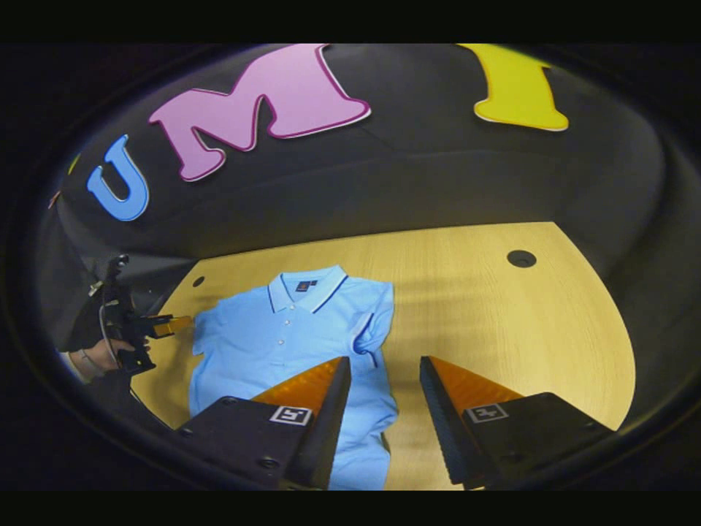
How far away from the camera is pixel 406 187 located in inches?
15.14

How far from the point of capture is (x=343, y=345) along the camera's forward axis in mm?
320

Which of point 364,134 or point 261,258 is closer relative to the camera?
point 364,134

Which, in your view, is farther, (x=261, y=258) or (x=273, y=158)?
(x=261, y=258)

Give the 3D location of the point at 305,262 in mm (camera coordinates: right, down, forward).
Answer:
(-106, -2, 515)

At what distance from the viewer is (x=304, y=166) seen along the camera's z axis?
350 mm

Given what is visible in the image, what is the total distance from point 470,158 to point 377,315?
350mm

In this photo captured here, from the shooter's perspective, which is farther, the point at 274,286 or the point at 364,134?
the point at 274,286

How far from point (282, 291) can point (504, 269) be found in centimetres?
44.8

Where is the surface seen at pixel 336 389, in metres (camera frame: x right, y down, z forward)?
(-0.010, 0.074, 0.097)

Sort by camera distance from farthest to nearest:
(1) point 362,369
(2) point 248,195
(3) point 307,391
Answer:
(2) point 248,195 > (1) point 362,369 > (3) point 307,391

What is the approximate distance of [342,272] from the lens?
0.44 m

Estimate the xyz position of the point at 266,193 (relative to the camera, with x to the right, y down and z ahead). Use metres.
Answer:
(-0.179, -0.164, 0.412)

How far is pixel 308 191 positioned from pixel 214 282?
0.43 meters

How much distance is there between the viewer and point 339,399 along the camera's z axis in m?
0.10

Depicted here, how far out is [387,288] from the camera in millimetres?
385

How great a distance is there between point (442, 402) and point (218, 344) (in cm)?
48.1

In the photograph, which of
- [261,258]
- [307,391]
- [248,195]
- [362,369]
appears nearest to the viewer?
[307,391]

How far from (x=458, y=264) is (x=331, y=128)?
356 mm

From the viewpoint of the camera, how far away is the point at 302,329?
0.36 metres

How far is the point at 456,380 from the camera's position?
3.69 inches

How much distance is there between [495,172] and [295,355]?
0.51 metres

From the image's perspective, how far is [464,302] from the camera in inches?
12.60
